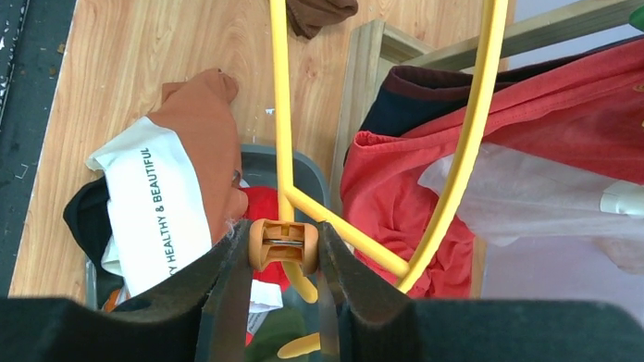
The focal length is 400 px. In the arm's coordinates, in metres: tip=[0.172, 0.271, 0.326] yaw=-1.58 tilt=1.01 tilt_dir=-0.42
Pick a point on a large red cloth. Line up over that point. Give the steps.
Large red cloth: at (568, 116)
Going straight down, the gripper lands at: (285, 230)
Gap right in the picture ≈ 0.245 m
Gap up in the picture ≈ 0.068 m
Picture right, in the arm's axes = (cos(yaw), sin(yaw)) = (cos(-1.58), sin(-1.58)) = (-0.009, -1.000)
Picture up, in the arm's axes = (-sin(yaw), cos(yaw)) = (1.000, -0.009)
Move = gap right · picture right + gap up · picture up = 0.245 · (-0.009, -1.000) + 0.068 · (1.000, -0.009) = (0.066, -0.246) m
New position = tip + move = (0.172, 0.271) + (0.066, -0.246) = (0.238, 0.025) m
Distance to move = √(0.066² + (-0.246)²) = 0.255 m
Lined up to begin with (within 0.02 m)? 0.255 ≥ 0.02, so no
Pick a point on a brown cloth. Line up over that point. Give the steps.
Brown cloth: at (194, 113)
Going straight down, the gripper lands at: (285, 230)
Gap right in the picture ≈ 0.049 m (as if seen from straight overhead; perspective puts the point's pixel left of the landing spot)
Gap up in the picture ≈ 0.089 m
Picture right, in the arm's axes = (cos(yaw), sin(yaw)) = (cos(-1.58), sin(-1.58)) = (-0.009, -1.000)
Picture up, in the arm's axes = (-sin(yaw), cos(yaw)) = (1.000, -0.009)
Move = gap right · picture right + gap up · picture up = 0.049 · (-0.009, -1.000) + 0.089 · (1.000, -0.009) = (0.089, -0.050) m
New position = tip + move = (0.172, 0.271) + (0.089, -0.050) = (0.261, 0.221) m
Distance to move = √(0.089² + (-0.050)²) = 0.102 m
Lined up to begin with (within 0.02 m)? 0.102 ≥ 0.02, so no
